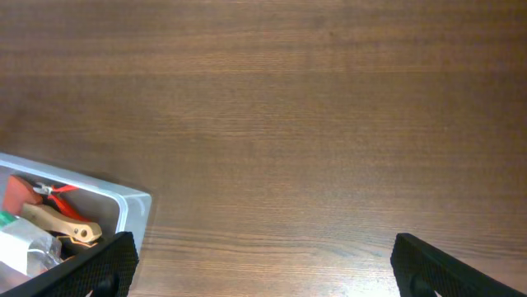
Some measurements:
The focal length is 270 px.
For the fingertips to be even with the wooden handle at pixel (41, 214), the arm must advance 23.8 cm.
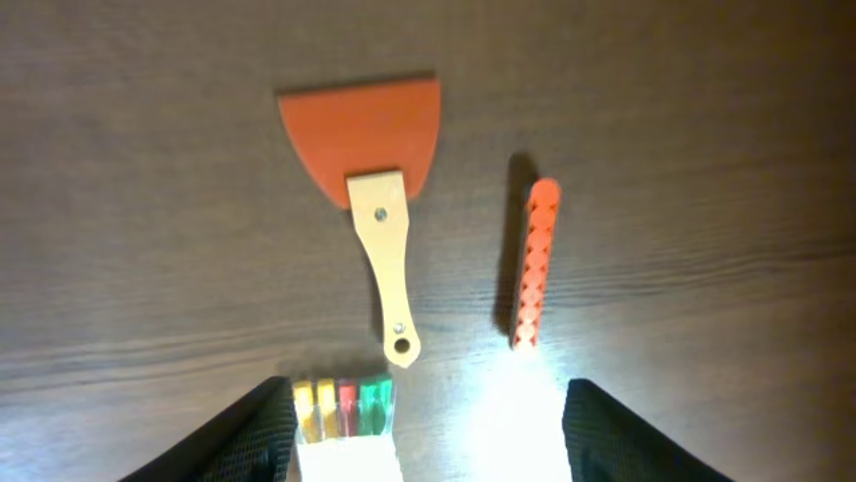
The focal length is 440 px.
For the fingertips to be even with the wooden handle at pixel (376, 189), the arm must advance 18.4 cm.
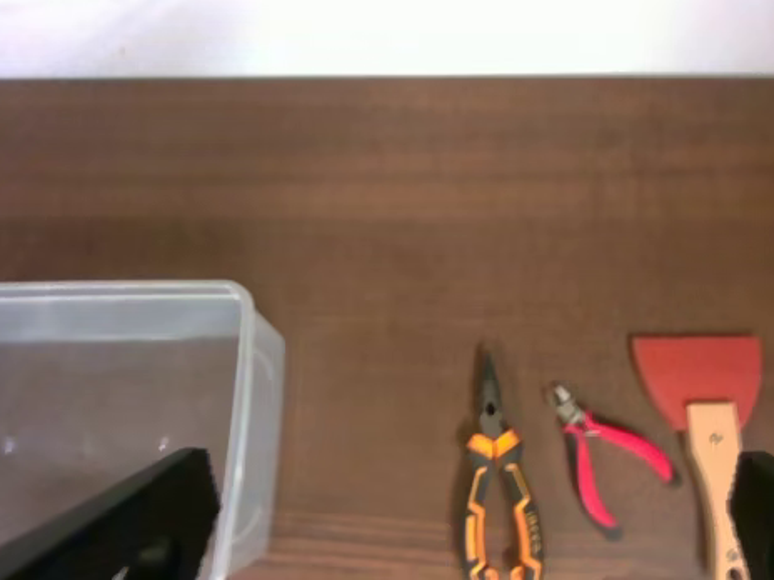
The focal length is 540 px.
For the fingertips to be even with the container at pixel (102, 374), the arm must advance 28.4 cm.
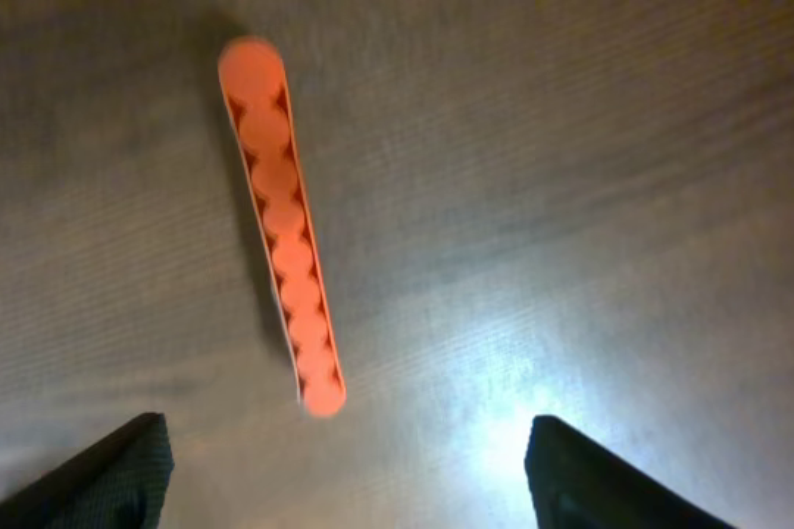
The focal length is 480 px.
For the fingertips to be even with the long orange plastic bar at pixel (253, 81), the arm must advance 7.7 cm.
